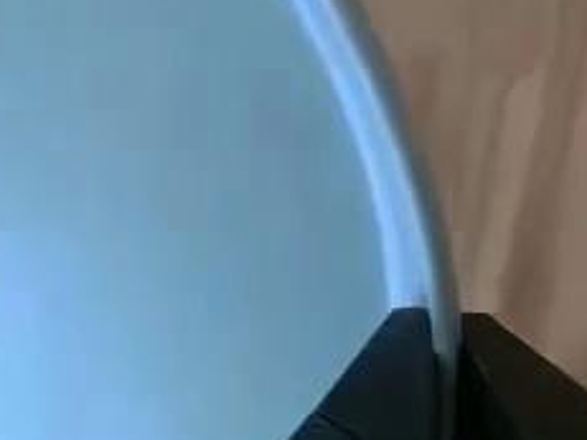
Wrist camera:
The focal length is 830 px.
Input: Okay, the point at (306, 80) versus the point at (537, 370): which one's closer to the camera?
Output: The point at (537, 370) is closer to the camera.
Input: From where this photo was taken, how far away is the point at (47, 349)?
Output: It's 14.7 centimeters away.
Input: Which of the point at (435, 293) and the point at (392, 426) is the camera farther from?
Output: The point at (435, 293).
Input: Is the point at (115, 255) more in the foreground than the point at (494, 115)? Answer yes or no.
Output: Yes
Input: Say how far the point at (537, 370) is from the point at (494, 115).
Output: I get 15.7 centimeters.
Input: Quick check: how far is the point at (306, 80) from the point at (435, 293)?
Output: Around 3.2 centimeters, point to point.
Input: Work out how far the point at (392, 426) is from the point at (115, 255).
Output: That's roughly 7.4 centimeters.
